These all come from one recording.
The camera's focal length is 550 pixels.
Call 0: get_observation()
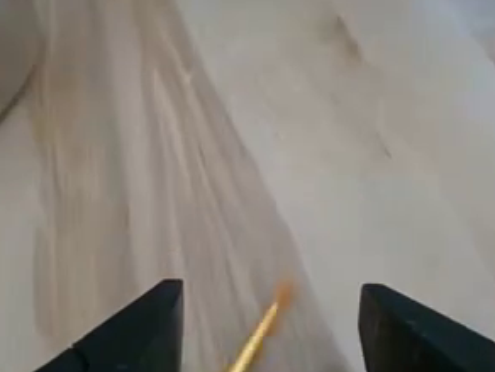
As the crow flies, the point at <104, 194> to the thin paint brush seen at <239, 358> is 5.8 cm.
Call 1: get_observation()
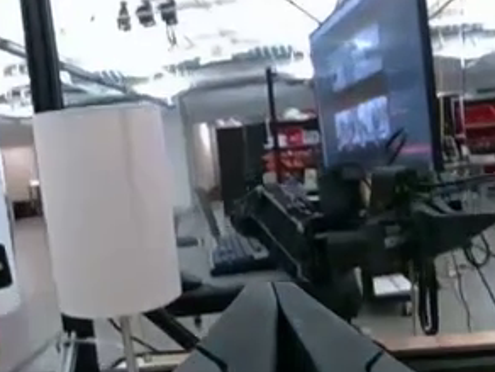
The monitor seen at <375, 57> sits 122.8 cm from the camera.
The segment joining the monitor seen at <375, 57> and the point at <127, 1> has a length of 457.7 cm.
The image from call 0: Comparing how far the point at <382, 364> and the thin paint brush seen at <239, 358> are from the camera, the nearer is the point at <382, 364>.
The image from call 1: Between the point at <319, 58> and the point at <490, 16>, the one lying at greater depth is the point at <490, 16>.
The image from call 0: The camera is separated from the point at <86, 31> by 19.2 cm.
